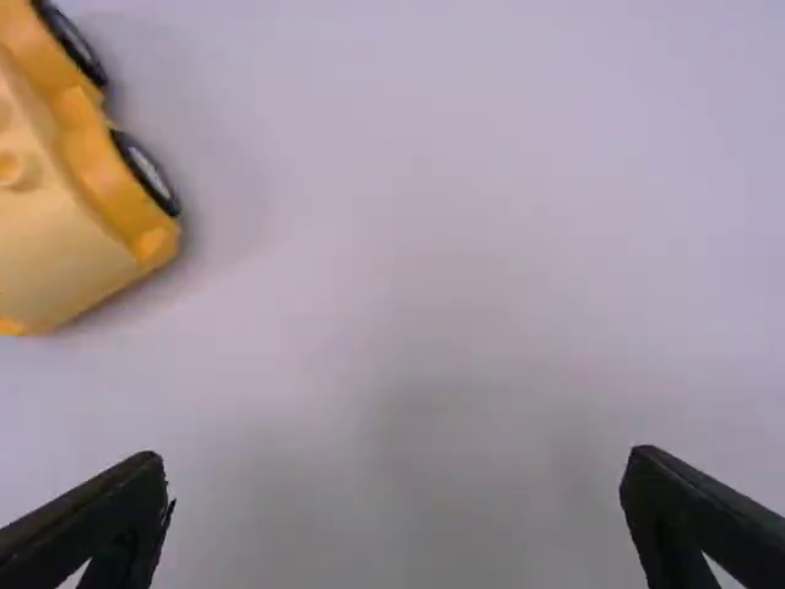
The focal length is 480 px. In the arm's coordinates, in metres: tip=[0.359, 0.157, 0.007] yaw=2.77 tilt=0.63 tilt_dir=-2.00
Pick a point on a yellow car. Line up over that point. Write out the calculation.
Yellow car: at (88, 205)
Where the gripper would land: (391, 447)
Error right in the picture ≈ -0.073 m
Error up in the picture ≈ 0.061 m
Picture right, in the arm's axes = (cos(yaw), sin(yaw)) = (cos(2.77), sin(2.77)) = (-0.932, 0.363)
Picture up, in the arm's axes = (-sin(yaw), cos(yaw)) = (-0.363, -0.932)
Move = error right × picture right + error up × picture up = -0.073 × (-0.932, 0.363) + 0.061 × (-0.363, -0.932) = (0.046, -0.083) m
Target = tip + move = (0.359, 0.157) + (0.046, -0.083) = (0.405, 0.074) m
Distance to move = √(0.046² + (-0.083)²) = 0.095 m
Lined up already (within 0.02 m)? 0.095 ≥ 0.02, so no
